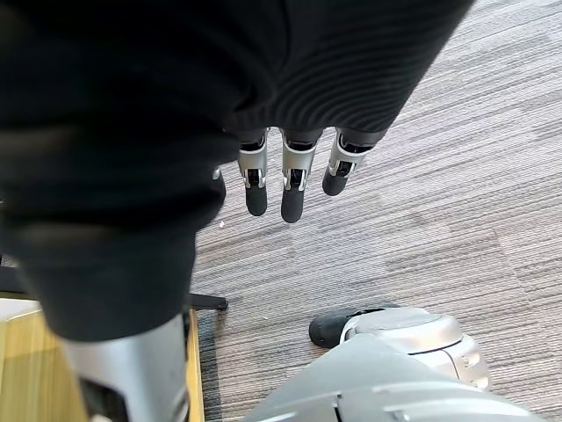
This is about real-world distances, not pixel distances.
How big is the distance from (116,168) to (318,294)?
528mm

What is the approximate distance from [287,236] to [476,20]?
655 millimetres

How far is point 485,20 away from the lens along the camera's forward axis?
58.4 centimetres

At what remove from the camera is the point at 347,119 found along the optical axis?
75 millimetres

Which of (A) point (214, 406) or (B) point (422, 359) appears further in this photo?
(A) point (214, 406)

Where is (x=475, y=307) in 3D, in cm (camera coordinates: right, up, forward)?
(34.0, -14.6, 44.4)

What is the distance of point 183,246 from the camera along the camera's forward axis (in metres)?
0.06

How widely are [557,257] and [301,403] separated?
551 millimetres

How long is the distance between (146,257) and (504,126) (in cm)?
68.6

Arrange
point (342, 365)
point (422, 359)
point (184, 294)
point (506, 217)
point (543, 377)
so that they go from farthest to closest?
point (506, 217) → point (543, 377) → point (422, 359) → point (342, 365) → point (184, 294)

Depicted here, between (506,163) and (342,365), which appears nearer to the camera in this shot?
(342,365)

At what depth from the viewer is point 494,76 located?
54.3cm

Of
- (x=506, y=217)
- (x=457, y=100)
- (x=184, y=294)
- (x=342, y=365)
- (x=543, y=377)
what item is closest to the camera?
(x=184, y=294)

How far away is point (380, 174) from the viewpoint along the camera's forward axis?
1.851 feet

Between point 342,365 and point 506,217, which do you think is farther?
point 506,217

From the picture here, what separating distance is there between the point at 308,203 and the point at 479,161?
337mm

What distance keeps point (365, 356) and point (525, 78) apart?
682 mm

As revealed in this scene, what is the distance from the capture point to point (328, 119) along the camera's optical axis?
73 mm

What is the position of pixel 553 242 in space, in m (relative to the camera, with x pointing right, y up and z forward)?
(0.468, -0.036, 0.433)

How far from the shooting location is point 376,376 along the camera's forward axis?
0.424ft

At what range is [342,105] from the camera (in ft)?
0.22

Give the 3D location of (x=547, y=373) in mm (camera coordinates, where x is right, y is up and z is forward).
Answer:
(418, -233, 388)

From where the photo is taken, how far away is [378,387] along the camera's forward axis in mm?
117
